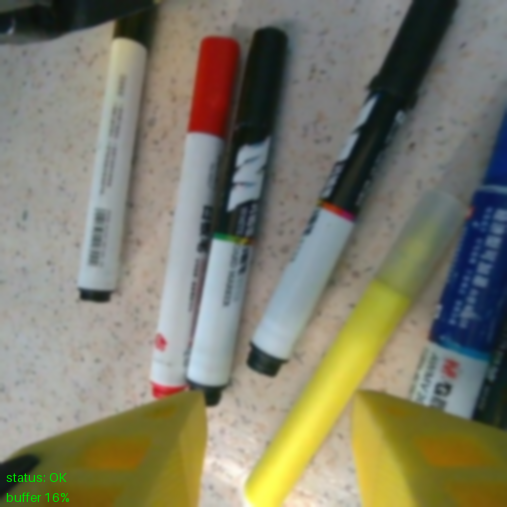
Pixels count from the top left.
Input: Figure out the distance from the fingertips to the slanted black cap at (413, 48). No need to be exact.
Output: The slanted black cap at (413, 48) lies roughly 12 cm from the fingertips.
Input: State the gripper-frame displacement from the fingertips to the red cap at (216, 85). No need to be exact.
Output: The end effector reaches the red cap at (216, 85) with its fingertips after moving 2 cm left, 6 cm up and 11 cm forward.
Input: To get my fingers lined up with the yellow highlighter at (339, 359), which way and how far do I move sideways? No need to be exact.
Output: Taken left-right from the claw, the yellow highlighter at (339, 359) is located 2 cm right.
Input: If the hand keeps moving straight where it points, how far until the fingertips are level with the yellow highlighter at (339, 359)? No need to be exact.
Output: The yellow highlighter at (339, 359) lies ahead of the gripper tips, along the gripper axis, by 4 cm.
